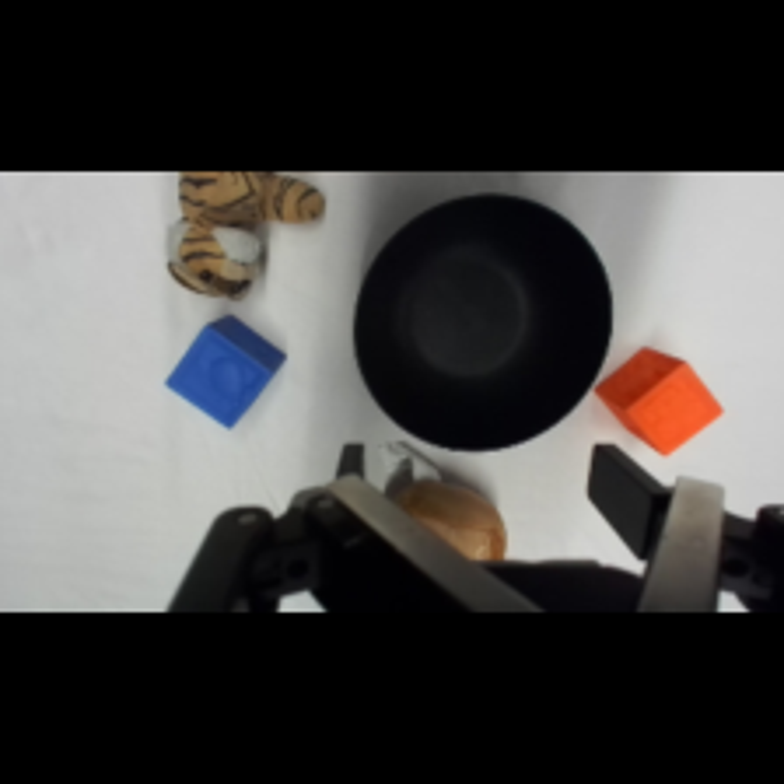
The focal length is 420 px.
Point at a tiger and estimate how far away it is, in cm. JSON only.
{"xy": [232, 229], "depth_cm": 27.1}
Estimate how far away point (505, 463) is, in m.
0.38
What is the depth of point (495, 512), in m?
0.34
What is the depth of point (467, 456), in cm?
37.7
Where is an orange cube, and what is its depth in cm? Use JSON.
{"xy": [659, 400], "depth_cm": 31.8}
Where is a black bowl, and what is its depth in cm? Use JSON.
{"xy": [484, 320], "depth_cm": 33.8}
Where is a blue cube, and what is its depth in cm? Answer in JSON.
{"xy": [225, 372], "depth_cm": 29.2}
